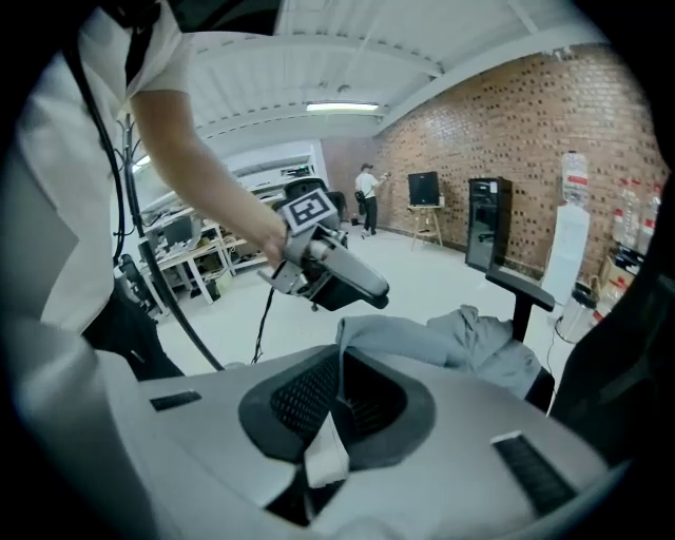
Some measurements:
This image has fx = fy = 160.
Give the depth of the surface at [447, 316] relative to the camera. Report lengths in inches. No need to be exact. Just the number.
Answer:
21
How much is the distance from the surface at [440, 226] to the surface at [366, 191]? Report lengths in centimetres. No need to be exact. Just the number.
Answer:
169
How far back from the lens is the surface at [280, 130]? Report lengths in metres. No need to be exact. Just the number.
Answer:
2.47
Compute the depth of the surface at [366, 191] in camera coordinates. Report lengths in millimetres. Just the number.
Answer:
3236
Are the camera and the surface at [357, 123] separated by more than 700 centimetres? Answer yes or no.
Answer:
No.
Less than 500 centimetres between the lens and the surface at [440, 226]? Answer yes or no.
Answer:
Yes.
